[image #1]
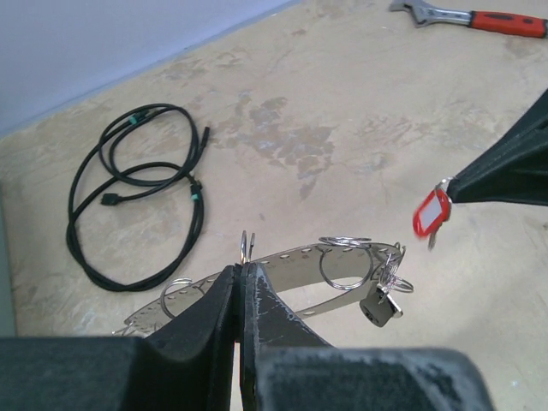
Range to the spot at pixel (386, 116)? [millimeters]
About 499mm
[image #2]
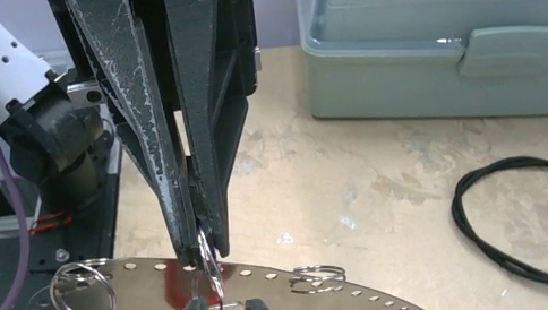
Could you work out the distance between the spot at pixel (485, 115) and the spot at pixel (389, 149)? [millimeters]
About 134mm
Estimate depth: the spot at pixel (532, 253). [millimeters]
About 504mm
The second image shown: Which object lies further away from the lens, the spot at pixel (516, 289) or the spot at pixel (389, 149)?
The spot at pixel (389, 149)
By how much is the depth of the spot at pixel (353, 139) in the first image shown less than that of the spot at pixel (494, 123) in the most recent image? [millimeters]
151mm
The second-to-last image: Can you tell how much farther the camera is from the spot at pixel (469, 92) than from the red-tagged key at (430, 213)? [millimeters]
About 259mm
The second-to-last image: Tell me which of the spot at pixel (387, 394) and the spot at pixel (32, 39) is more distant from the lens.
The spot at pixel (32, 39)
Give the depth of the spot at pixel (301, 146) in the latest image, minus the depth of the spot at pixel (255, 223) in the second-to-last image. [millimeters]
174mm
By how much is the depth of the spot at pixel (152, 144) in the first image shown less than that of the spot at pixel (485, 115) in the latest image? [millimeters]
131mm
